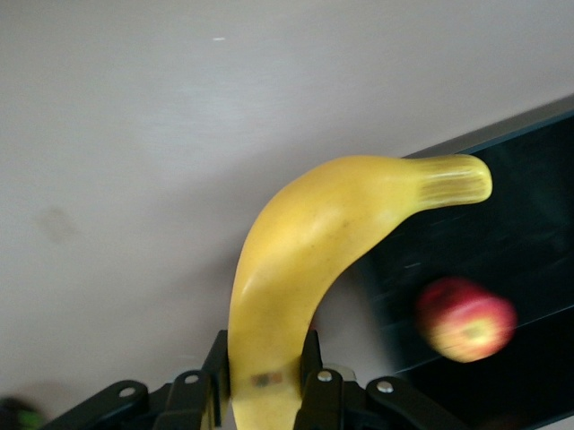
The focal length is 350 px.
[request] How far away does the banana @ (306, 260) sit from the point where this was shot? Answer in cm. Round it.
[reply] 11 cm.
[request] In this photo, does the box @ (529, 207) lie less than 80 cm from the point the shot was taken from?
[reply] Yes.
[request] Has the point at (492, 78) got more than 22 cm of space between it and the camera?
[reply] Yes.
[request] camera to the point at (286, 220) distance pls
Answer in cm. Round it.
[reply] 11 cm.
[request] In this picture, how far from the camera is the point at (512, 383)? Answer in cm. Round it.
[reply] 32 cm.
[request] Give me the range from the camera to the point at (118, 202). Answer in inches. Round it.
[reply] 12 in.
